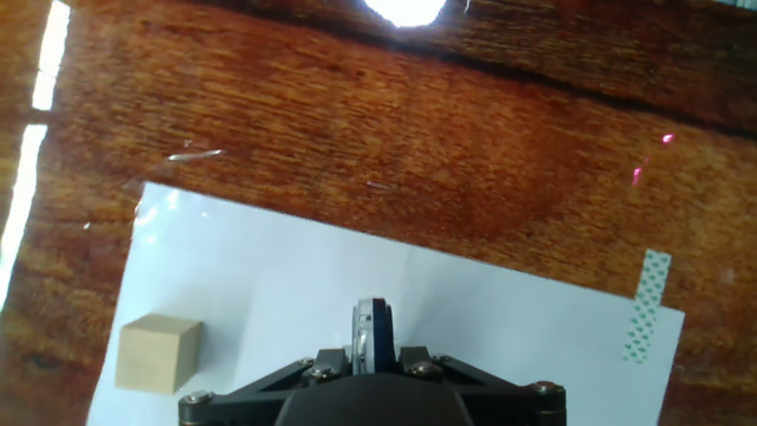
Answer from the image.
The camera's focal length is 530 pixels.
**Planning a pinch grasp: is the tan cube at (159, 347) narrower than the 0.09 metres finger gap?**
yes

